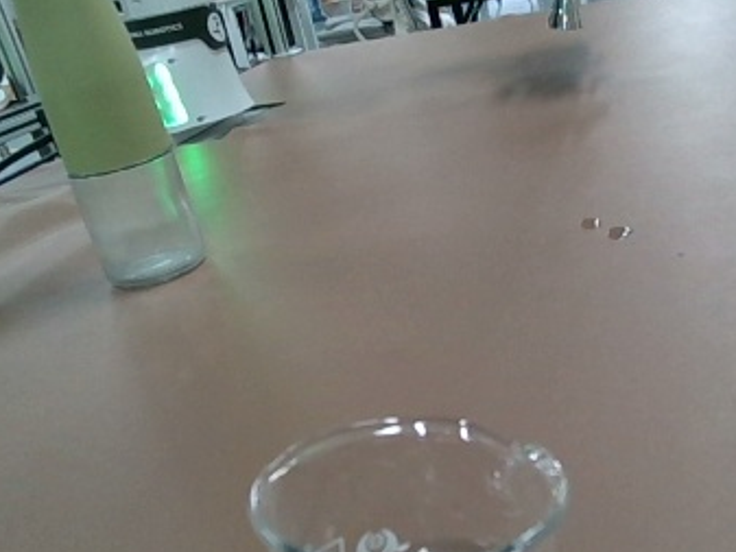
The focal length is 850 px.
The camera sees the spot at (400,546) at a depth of 157 mm.
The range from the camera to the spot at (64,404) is 464 mm.
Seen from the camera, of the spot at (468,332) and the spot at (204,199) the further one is the spot at (204,199).
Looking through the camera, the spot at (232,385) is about 438 mm away.
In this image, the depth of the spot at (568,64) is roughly 1046 mm.
